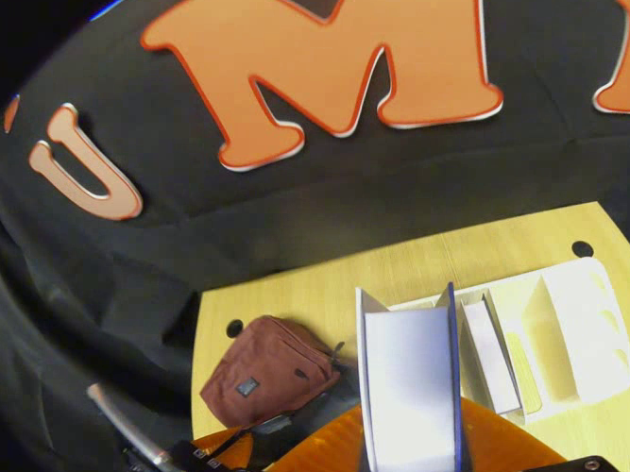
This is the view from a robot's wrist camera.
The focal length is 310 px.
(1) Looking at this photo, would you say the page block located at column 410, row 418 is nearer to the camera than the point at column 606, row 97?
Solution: Yes.
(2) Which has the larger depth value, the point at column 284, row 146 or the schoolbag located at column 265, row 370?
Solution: The schoolbag located at column 265, row 370.
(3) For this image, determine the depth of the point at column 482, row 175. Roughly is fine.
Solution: 427 mm.
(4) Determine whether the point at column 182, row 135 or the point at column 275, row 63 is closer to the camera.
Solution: The point at column 275, row 63.
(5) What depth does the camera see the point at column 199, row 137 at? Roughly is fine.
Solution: 355 mm.
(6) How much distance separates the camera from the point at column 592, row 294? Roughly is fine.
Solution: 282 mm.
